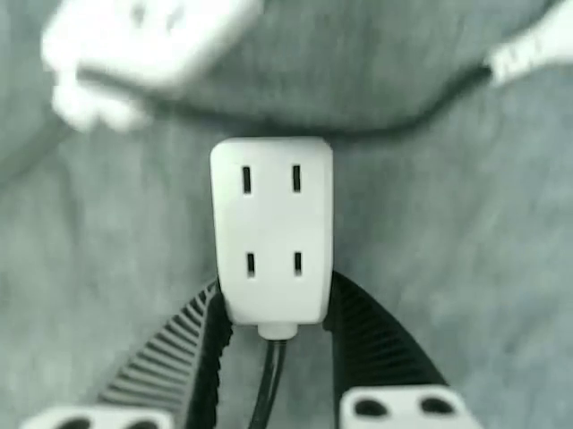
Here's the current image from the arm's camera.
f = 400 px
the white outlet block near 272,228 aperture needed: 3.0 centimeters
the white outlet block near 272,228 estimated length: 4.9 centimeters
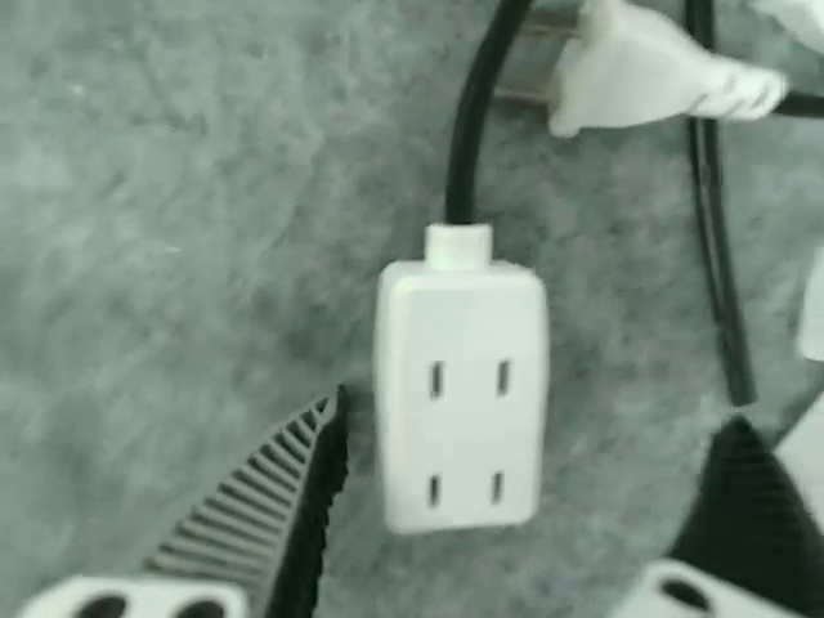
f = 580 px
the white two-outlet socket block near 461,392 aperture needed: 3.1 centimeters
the white two-outlet socket block near 461,392 estimated length: 5.6 centimeters
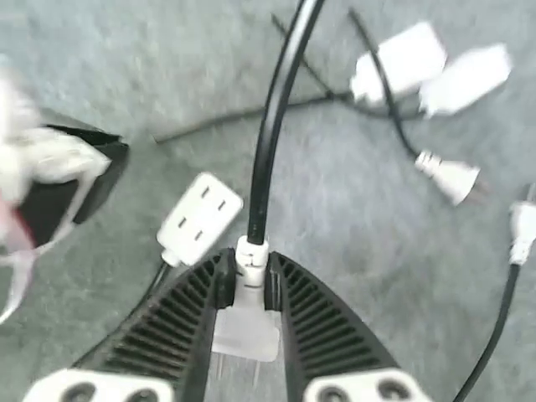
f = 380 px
the white socket near 198,220 aperture needed: 3.0 centimeters
the white socket near 198,220 estimated length: 5.9 centimeters
